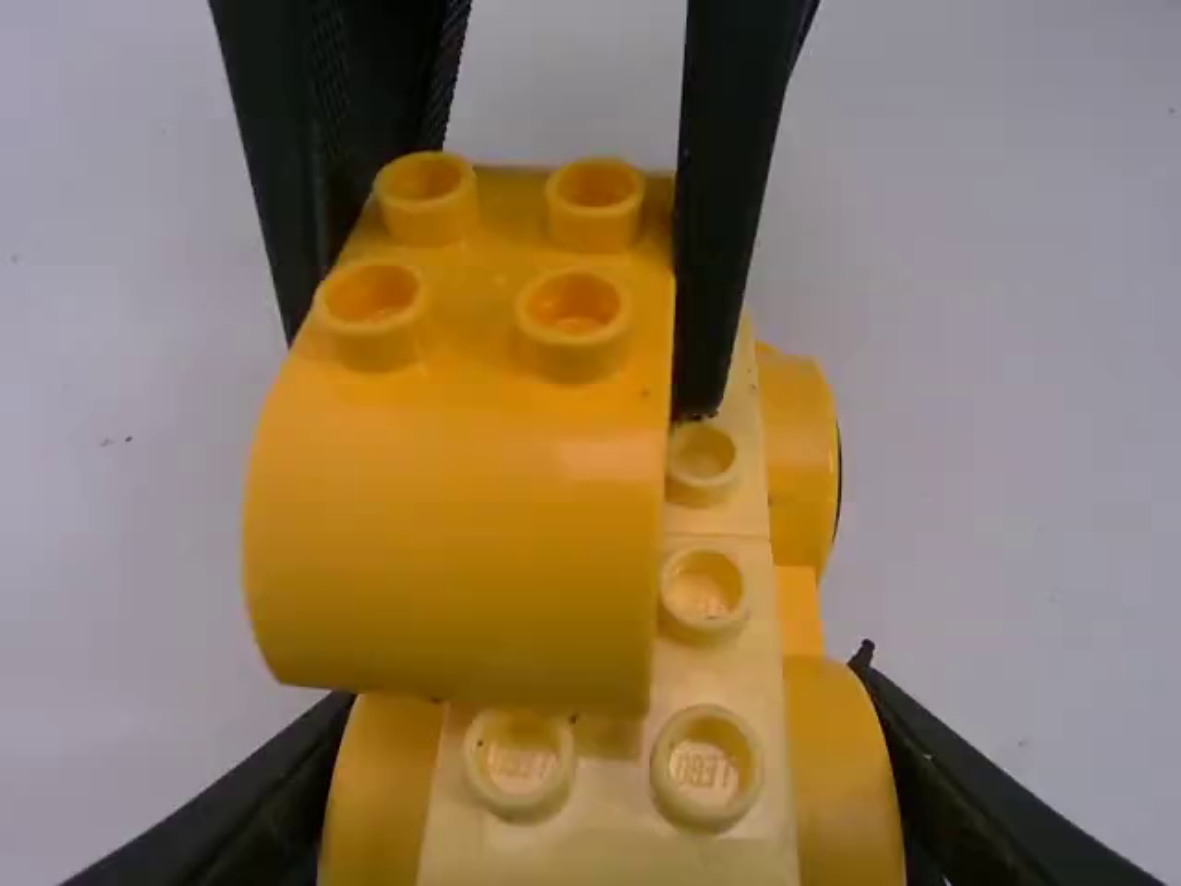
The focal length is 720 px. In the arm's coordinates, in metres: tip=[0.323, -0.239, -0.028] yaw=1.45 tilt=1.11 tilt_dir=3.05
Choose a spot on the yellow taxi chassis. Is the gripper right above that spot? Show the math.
Yellow taxi chassis: pixel (609, 838)
Where the gripper would land: (609, 711)
Offset right in the image ≈ 0.001 m
Offset up in the image ≈ -0.020 m
Image right, in the arm's axes = (cos(yaw), sin(yaw)) = (cos(1.45), sin(1.45)) = (0.121, 0.993)
Image up, in the arm's axes = (-sin(yaw), cos(yaw)) = (-0.993, 0.121)
Move = offset right × image right + offset up × image up = 0.001 × (0.121, 0.993) + (-0.020) × (-0.993, 0.121) = (0.020, -0.001) m
Target = tip + move = (0.323, -0.239) + (0.020, -0.001) = (0.343, -0.240) m
Distance to move = √(0.020² + (-0.001)²) = 0.02002 m
Lined up (within 0.02 m)? 0.02002 ≥ 0.02, so no
